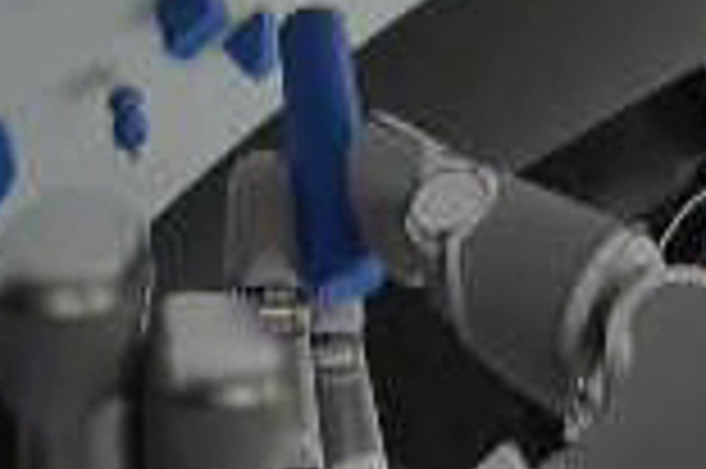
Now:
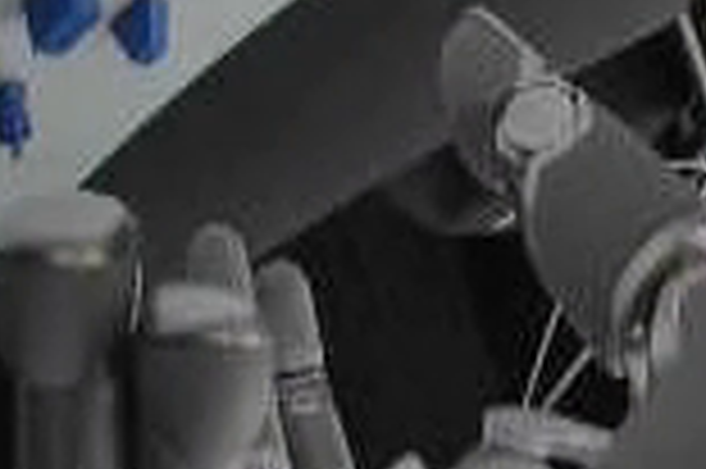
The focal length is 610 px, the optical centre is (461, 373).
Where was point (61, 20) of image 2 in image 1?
[189, 28]
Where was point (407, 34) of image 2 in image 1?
[472, 71]
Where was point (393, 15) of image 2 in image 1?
[463, 52]
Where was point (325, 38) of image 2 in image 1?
[402, 72]
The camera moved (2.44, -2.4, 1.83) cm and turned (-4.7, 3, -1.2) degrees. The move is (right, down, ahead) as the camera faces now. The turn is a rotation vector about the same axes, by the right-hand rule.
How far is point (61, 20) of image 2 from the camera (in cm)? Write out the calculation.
In image 1: (189, 28)
Lens distortion: too large to triangulate
Depth ~ 14.0 cm
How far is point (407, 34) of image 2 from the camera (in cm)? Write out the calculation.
In image 1: (472, 71)
Lens distortion: too large to triangulate
Depth ~ 34.6 cm
